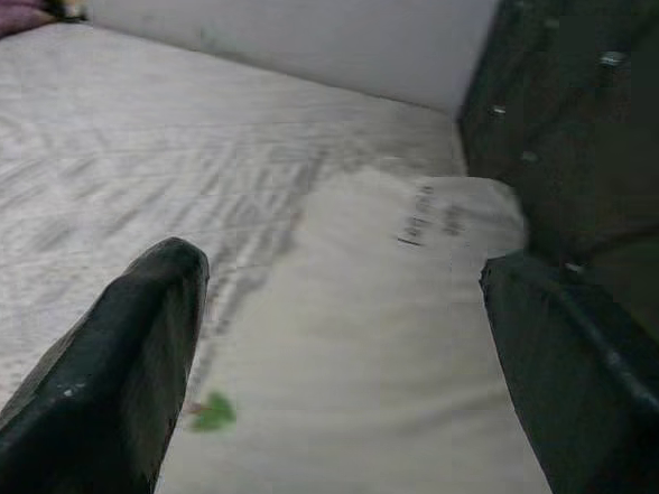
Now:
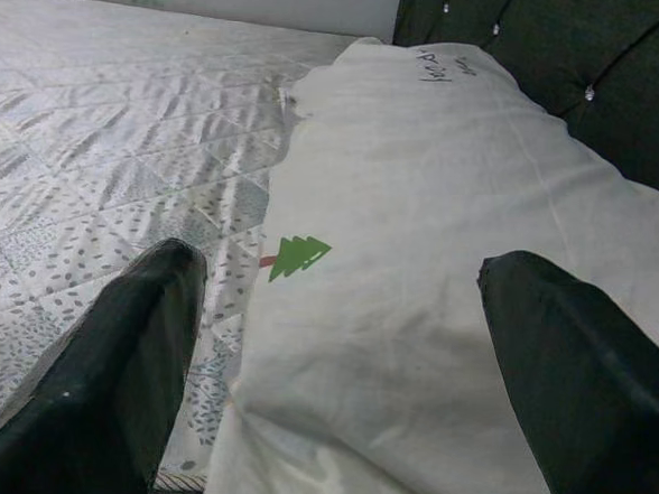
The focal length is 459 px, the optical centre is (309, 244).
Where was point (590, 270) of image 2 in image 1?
out of view
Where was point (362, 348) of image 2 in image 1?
out of view
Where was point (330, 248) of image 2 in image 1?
[237, 418]
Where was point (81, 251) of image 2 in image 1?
hidden
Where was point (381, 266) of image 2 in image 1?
[265, 454]
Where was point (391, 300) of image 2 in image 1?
[259, 493]
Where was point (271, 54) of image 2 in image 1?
[328, 124]
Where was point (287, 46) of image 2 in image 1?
[347, 115]
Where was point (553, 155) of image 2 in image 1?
[468, 364]
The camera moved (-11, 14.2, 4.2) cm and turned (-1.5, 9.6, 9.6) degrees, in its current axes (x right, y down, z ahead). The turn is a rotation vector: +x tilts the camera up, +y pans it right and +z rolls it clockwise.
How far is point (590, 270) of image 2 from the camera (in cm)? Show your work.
In image 1: out of view, so can't triangulate
Estimated depth ≈ 27.2 cm
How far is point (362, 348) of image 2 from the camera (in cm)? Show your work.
In image 1: out of view, so can't triangulate
Estimated depth ≈ 27.5 cm
